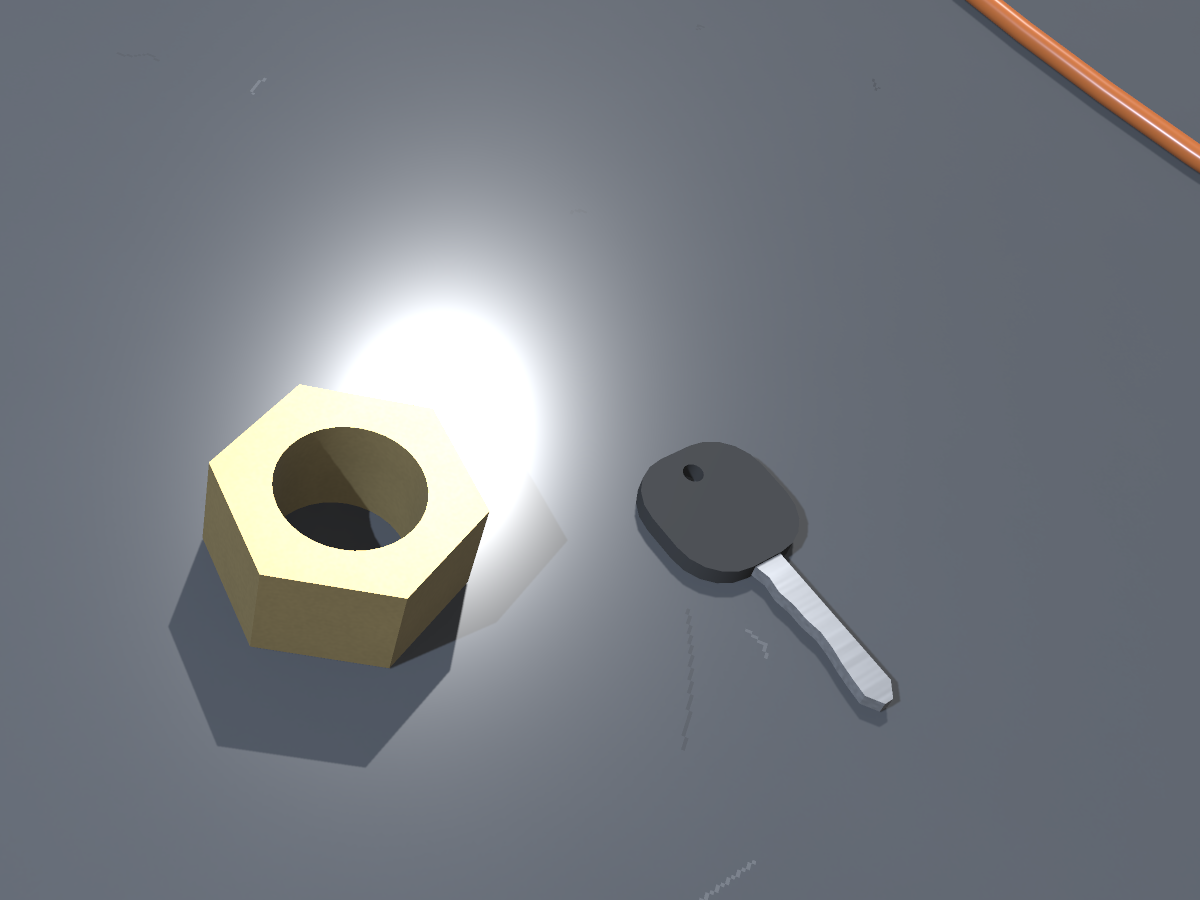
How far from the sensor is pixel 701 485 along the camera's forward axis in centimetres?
29.6

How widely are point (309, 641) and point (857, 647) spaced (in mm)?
94

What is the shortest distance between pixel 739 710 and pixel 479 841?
51 mm

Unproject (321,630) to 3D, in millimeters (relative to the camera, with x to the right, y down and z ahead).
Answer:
(-43, 28, 252)

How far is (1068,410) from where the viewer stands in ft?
1.107

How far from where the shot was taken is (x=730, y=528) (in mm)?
291

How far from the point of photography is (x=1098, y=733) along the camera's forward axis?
286 millimetres

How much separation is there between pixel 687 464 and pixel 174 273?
4.02 inches

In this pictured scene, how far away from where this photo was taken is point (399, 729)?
0.254 meters

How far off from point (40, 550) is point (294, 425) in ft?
0.147

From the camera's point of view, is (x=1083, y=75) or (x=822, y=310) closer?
(x=822, y=310)

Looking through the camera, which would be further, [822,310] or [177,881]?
[822,310]

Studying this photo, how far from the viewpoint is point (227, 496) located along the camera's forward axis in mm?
249

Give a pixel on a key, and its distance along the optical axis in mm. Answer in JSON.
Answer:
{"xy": [746, 542], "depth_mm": 290}

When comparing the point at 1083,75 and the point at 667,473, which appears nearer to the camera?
the point at 667,473

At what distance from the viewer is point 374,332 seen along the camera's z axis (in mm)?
305

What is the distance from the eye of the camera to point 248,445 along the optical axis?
0.256m

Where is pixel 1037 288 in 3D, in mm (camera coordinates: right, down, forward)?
(97, -36, 360)
